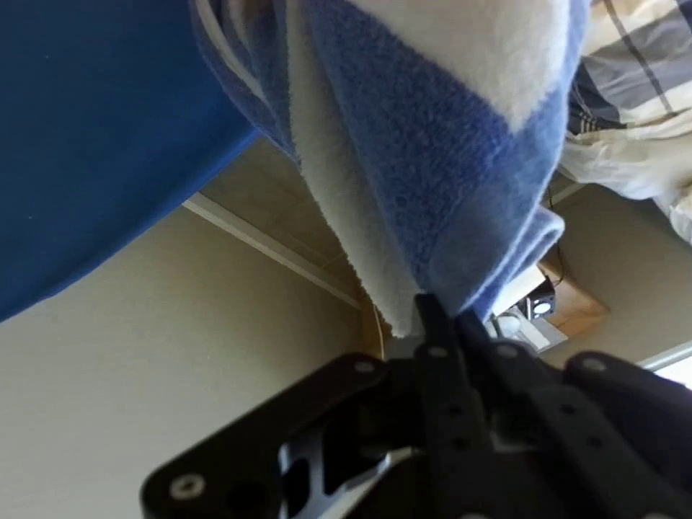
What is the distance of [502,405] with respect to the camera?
113mm

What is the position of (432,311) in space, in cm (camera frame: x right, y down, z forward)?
(2.5, 1.5, 15.1)

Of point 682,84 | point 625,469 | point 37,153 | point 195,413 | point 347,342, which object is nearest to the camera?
point 625,469

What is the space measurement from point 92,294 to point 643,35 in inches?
49.80

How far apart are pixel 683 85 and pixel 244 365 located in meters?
1.26

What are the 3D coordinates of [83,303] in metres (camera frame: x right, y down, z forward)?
(-0.615, 0.104, 1.246)

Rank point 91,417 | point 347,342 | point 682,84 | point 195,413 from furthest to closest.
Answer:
point 347,342 → point 195,413 → point 91,417 → point 682,84

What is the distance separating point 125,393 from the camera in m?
1.22

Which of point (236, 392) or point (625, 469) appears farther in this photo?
point (236, 392)

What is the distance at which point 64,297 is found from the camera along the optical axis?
3.999 feet

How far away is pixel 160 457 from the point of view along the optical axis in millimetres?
1198

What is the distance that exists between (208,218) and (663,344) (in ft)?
4.70

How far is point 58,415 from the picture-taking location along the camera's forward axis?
3.540 feet

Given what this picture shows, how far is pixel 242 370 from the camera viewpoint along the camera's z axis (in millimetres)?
1537

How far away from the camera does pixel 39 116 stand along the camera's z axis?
597 mm

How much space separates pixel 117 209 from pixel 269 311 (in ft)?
3.67

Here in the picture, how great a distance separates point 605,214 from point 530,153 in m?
1.76

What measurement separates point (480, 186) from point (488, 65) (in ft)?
0.11

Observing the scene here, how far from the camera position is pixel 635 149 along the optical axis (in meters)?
1.10

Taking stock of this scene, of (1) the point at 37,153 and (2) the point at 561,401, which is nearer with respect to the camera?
(2) the point at 561,401

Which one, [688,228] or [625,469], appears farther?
[688,228]

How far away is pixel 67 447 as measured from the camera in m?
1.06

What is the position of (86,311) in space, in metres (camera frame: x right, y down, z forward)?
(-0.607, 0.123, 1.243)
